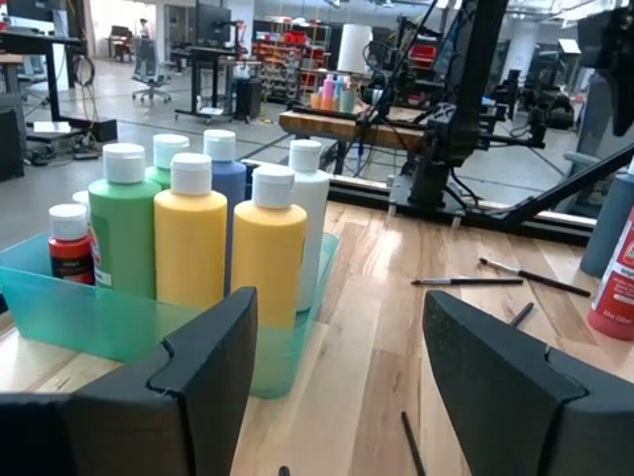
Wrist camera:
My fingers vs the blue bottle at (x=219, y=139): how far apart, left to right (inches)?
left by 3.1
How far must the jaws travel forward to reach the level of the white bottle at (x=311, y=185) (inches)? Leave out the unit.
10.7
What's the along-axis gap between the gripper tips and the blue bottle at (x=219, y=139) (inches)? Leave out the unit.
10.0
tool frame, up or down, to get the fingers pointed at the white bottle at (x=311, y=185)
down
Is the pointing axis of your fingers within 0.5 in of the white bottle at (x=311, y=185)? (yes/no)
No.
